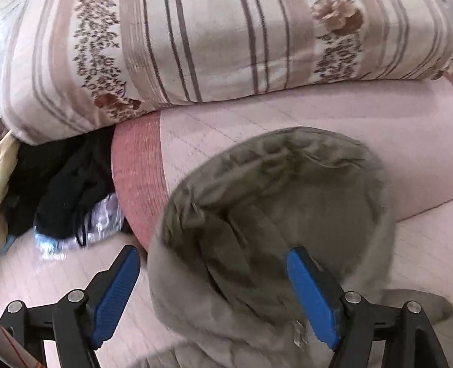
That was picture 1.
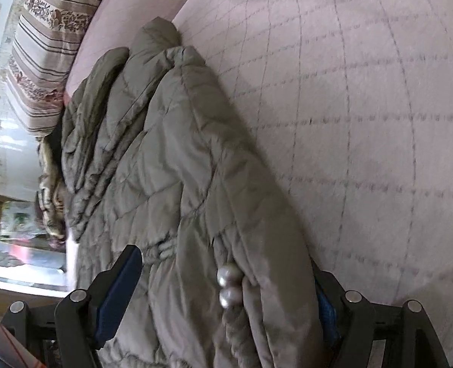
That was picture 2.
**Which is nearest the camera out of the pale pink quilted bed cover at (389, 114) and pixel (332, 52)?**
the pale pink quilted bed cover at (389, 114)

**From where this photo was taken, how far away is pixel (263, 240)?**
approximately 0.084 m

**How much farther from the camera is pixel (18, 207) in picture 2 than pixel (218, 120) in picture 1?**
0.695 m

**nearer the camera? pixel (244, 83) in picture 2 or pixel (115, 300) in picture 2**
pixel (115, 300) in picture 2

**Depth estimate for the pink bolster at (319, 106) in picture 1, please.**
approximately 0.283 m

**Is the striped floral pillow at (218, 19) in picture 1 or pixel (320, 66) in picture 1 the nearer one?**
the striped floral pillow at (218, 19) in picture 1

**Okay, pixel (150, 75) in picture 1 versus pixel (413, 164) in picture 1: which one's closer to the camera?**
pixel (150, 75) in picture 1

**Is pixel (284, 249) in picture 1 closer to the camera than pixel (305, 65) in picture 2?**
no

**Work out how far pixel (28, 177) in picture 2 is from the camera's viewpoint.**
approximately 1.071 m

